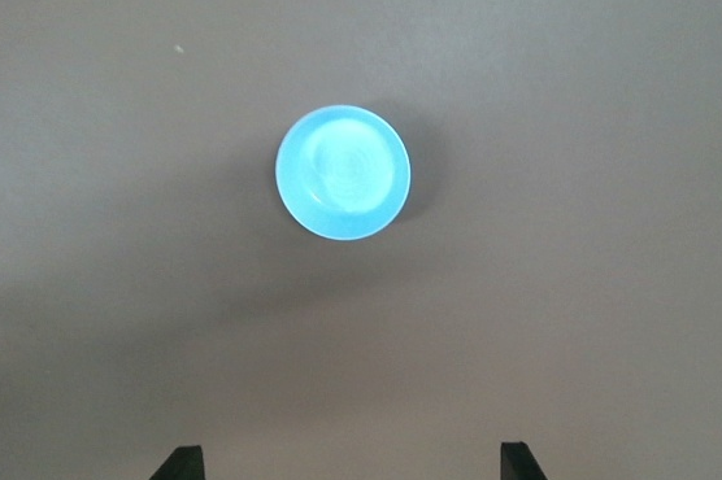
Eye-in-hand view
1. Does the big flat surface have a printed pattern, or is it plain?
Plain, with soft shadows
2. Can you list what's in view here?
Round blue dish, grey-brown surface, two dark gripper tips, small pale speck
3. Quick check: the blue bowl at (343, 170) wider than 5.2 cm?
yes
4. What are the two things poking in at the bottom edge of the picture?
They look like the dark tips of the gripper's fingers.
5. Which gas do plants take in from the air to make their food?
Carbon dioxide
